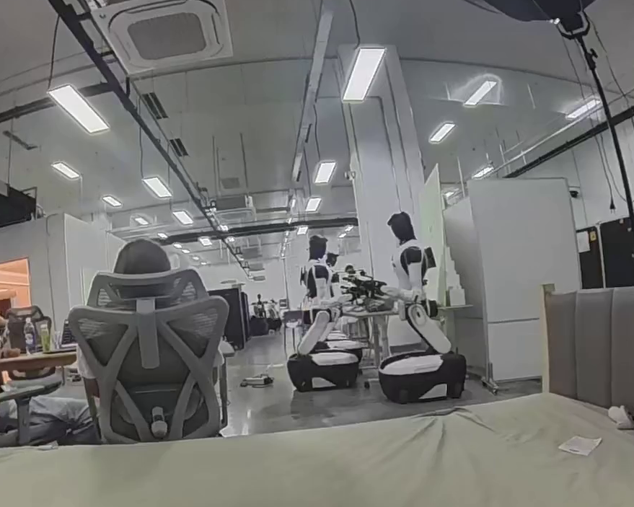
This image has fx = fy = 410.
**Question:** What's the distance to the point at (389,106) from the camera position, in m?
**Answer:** 6.544 m.

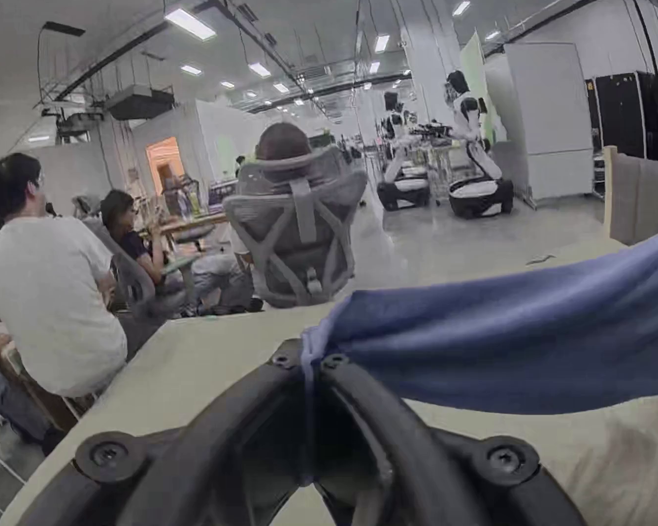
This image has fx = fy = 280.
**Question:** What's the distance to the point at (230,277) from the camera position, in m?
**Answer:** 1.627 m.

